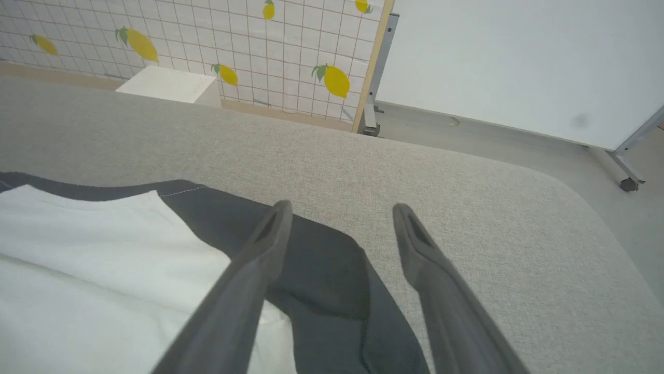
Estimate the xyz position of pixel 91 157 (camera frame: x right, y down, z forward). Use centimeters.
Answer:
(-23.1, -2.9, 23.7)

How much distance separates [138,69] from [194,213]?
2.918ft

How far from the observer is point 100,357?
0.14m

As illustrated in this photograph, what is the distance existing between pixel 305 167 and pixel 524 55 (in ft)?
3.23

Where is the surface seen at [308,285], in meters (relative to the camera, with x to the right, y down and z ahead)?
(-0.017, 0.072, 0.187)

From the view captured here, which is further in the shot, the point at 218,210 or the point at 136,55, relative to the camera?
the point at 136,55

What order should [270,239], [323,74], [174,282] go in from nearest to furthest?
[270,239], [174,282], [323,74]

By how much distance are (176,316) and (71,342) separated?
0.194 feet

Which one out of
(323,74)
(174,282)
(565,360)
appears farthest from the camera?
(323,74)

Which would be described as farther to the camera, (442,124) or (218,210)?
(442,124)

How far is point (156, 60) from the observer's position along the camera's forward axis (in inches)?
30.77

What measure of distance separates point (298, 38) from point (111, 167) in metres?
0.62

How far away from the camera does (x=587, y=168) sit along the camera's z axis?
107.6 centimetres

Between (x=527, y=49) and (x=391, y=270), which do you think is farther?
(x=527, y=49)

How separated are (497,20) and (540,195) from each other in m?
0.73

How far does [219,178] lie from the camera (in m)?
0.24

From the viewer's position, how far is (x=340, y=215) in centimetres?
24.1

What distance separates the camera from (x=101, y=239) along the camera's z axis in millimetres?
182

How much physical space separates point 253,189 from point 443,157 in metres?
0.26

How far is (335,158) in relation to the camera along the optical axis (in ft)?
0.99

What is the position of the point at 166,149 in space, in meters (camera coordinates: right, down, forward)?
(-0.170, -0.039, 0.261)

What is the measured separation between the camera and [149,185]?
223 mm

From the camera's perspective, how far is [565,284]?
0.24 metres
